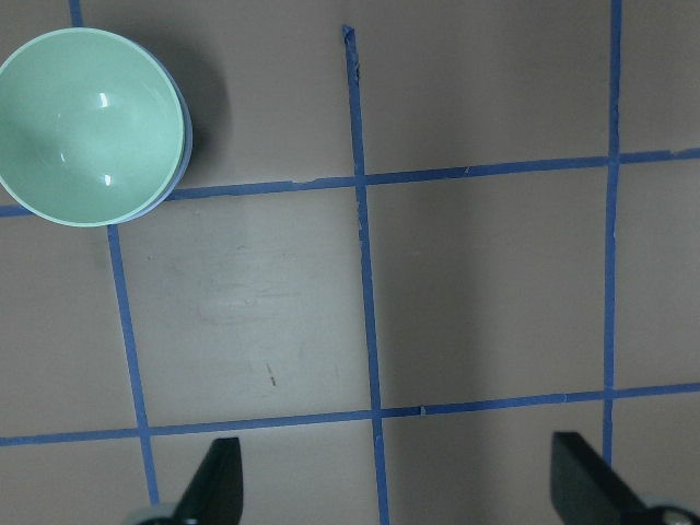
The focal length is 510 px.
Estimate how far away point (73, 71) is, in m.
0.41
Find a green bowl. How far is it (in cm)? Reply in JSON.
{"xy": [93, 120], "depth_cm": 44.9}
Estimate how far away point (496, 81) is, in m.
0.46
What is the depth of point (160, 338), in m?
0.50
